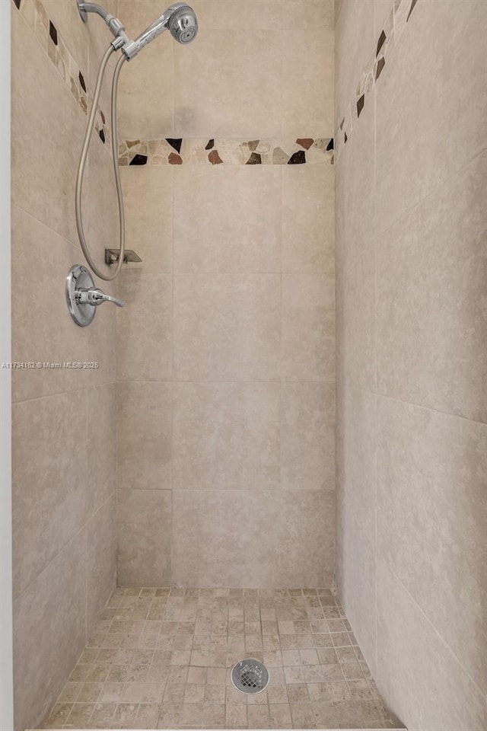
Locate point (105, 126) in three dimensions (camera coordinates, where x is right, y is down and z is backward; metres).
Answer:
(-0.47, -0.81, -1.42)

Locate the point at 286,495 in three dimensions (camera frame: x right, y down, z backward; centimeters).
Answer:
(16, 48, -154)

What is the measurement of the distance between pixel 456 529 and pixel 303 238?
1132mm

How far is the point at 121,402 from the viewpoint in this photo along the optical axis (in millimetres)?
1546

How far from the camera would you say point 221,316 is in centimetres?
154

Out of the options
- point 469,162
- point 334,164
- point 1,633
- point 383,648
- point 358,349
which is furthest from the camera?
point 334,164

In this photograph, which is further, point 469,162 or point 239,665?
point 239,665

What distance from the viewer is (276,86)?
1529 mm

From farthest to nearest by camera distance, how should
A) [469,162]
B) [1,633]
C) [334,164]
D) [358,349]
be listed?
[334,164] > [358,349] > [1,633] > [469,162]

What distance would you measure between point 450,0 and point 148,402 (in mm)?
1323

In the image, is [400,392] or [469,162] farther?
[400,392]

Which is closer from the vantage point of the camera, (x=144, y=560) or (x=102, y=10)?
(x=102, y=10)

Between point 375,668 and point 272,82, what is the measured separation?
1.88 metres

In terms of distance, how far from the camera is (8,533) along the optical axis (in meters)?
0.82

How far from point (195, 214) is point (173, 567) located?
51.0 inches

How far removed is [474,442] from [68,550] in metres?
1.01

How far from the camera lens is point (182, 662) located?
1138mm

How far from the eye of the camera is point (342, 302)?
1.43 meters

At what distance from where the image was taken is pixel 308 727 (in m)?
0.94

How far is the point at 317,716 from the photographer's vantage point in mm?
970

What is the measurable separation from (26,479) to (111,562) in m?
0.73

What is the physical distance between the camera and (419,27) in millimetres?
812

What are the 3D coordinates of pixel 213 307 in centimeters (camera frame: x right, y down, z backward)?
(-11, -21, -153)
